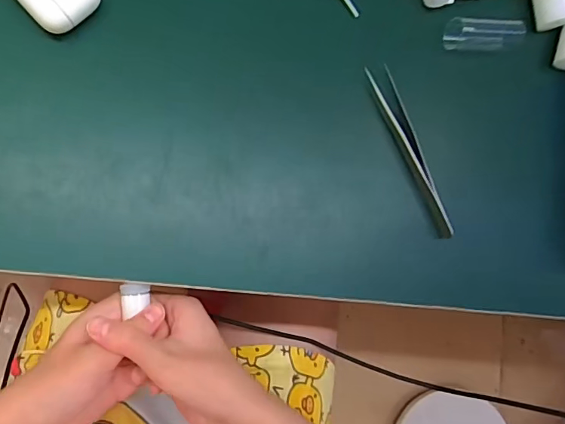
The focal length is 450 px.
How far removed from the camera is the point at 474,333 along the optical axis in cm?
126.2

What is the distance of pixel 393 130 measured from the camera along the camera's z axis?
340 millimetres

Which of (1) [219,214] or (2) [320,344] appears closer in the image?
(1) [219,214]

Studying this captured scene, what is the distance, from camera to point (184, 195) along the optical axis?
29.7 centimetres

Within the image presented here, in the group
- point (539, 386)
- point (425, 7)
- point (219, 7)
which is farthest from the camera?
point (539, 386)

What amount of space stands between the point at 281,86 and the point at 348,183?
0.084 metres

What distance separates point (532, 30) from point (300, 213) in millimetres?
232

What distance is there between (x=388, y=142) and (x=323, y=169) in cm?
5.0

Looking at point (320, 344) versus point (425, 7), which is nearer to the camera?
point (425, 7)

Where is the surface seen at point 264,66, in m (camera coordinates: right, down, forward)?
(-0.015, -0.102, 0.323)

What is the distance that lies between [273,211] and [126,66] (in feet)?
0.459

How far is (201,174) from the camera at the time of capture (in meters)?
0.302

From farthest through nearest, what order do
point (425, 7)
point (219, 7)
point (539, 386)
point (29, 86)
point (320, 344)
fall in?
point (539, 386)
point (320, 344)
point (425, 7)
point (219, 7)
point (29, 86)

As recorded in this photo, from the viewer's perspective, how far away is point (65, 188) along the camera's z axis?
10.74 inches

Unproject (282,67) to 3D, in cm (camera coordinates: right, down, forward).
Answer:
(-0.3, -10.2, 32.6)

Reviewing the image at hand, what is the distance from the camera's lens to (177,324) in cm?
30.1

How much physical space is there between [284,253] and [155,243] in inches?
3.51

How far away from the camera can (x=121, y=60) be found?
11.26 inches

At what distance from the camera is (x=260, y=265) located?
0.310 m

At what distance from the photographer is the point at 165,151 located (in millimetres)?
293

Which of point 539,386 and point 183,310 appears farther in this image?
point 539,386

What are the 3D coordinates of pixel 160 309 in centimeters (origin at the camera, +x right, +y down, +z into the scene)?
(-8.3, 6.6, 28.8)

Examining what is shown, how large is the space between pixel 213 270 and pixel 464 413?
110.5 cm
